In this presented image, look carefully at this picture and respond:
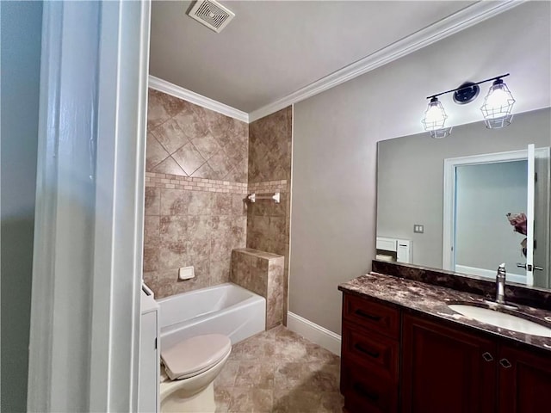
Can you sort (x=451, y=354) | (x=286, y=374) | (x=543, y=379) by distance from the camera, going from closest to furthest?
(x=543, y=379) → (x=451, y=354) → (x=286, y=374)

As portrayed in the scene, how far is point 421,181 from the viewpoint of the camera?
1.68m

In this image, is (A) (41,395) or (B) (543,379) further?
(B) (543,379)

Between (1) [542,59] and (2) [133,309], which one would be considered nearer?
(2) [133,309]

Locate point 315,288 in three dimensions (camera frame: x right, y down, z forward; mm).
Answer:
(391, 802, 2258)

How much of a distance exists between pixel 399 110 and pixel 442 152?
45cm

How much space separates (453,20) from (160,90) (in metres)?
2.47

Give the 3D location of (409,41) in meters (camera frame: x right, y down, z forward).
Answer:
(0.97, -1.19, 1.67)

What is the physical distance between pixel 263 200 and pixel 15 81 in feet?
8.30

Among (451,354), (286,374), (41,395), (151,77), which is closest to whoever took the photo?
(41,395)

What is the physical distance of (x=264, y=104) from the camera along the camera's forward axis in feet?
9.10

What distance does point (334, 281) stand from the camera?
2.12m

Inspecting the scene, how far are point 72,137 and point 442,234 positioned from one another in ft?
6.29

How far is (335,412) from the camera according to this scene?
1475 millimetres

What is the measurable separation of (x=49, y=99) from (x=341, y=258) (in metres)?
2.07

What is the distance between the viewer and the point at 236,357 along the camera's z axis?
6.56 feet

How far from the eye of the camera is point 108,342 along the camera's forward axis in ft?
1.01

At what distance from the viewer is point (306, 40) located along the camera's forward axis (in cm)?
172

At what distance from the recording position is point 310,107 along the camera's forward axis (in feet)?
7.79

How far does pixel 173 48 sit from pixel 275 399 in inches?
106

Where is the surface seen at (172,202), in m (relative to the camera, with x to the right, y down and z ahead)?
(-1.10, -0.04, 2.47)

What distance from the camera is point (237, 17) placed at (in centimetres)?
153

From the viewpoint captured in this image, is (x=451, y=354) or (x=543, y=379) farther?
(x=451, y=354)
